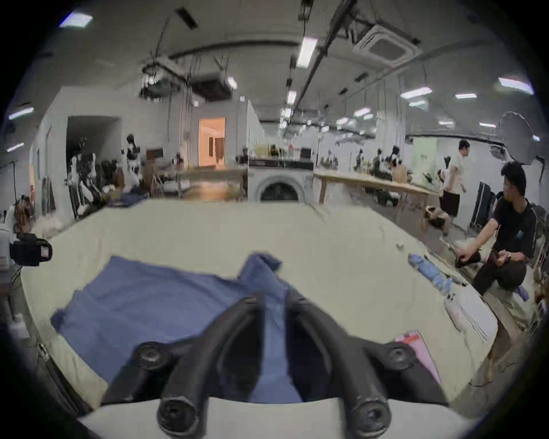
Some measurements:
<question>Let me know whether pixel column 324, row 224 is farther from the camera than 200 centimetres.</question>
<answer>no</answer>
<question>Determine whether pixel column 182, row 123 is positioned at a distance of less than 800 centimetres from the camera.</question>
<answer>yes</answer>
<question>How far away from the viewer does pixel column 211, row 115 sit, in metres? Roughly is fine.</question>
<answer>Maybe 5.18 metres.</answer>
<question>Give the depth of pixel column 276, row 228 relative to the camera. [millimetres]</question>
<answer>The depth is 658 millimetres.</answer>
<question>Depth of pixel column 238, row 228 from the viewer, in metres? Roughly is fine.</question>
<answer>Pixel column 238, row 228 sits about 0.65 metres away.</answer>
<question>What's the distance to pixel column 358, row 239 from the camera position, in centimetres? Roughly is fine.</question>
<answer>59 centimetres from the camera.</answer>
